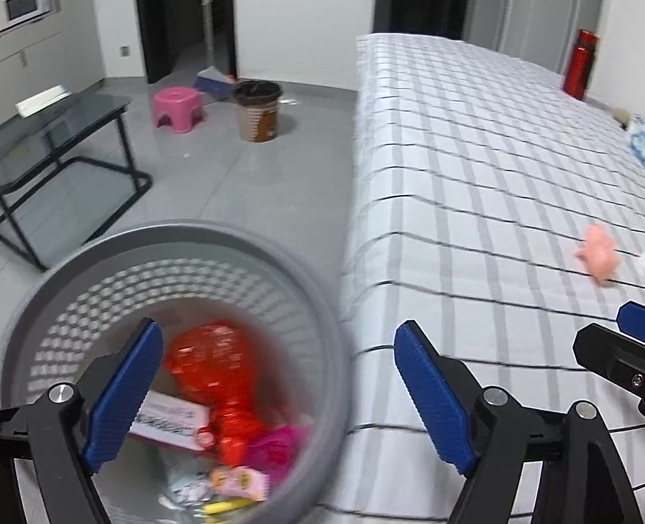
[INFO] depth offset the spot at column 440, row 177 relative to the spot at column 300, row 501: 16.5cm
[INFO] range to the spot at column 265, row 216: 137.4cm
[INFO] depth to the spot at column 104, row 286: 27.9cm
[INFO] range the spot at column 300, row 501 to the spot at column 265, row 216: 128.0cm
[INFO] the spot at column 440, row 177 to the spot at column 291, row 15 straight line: 215.0cm
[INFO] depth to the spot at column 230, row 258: 29.3cm
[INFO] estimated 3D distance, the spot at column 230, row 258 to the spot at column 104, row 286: 12.5cm
